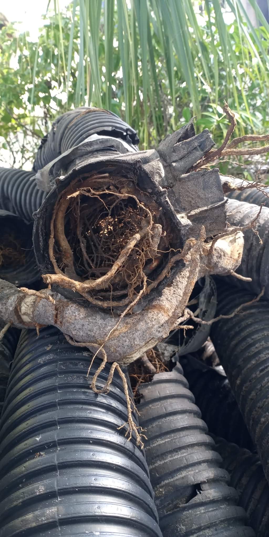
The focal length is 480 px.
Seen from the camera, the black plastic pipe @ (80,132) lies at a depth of 1.478 m.
